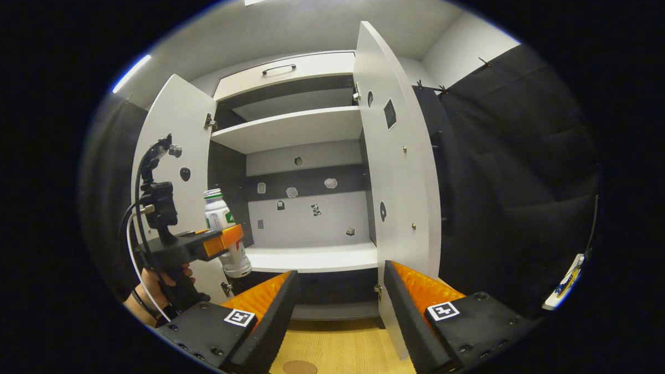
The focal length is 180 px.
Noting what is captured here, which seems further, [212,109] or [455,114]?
[455,114]

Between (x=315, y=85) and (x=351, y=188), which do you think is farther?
(x=351, y=188)

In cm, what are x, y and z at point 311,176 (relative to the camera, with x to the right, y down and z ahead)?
(-8.5, -4.9, 71.3)

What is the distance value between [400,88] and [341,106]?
22.24 inches

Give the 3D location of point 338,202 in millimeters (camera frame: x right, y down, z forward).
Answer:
(22, 73, 703)

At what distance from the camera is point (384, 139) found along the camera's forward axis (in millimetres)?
251

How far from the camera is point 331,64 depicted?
43.5cm

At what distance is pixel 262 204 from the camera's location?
2.350 feet

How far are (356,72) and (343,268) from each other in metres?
0.582

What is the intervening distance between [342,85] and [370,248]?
62.2cm

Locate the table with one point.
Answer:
[347,351]

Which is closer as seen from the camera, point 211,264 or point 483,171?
point 211,264

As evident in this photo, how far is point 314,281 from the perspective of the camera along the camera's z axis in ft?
1.878

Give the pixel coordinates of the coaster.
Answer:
(299, 369)

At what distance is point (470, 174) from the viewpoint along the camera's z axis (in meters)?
0.791

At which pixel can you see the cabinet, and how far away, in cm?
(314, 257), 49.2 cm

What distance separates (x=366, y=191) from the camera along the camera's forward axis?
67.0 centimetres

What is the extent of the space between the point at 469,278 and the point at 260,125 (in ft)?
4.412

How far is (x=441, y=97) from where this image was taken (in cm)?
91.3

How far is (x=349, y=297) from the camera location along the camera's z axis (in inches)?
19.01
